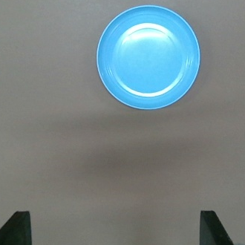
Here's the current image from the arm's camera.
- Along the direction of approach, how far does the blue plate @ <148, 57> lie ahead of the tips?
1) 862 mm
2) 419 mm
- 2) 419 mm
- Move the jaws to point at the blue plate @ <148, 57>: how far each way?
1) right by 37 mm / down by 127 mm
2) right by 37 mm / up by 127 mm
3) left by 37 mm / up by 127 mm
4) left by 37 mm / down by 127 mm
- 2) right by 37 mm / up by 127 mm
